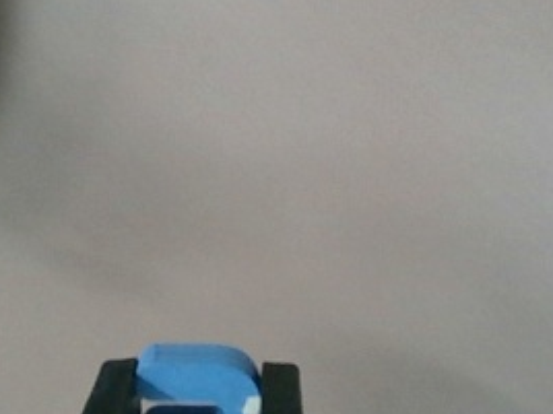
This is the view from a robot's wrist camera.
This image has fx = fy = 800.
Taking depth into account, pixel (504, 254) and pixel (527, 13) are 71 mm apart.
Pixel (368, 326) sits 250 mm from the camera.
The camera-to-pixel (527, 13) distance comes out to 230 mm.
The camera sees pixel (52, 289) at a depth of 255 mm.
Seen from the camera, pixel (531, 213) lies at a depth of 240 mm.
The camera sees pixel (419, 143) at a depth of 239 mm.
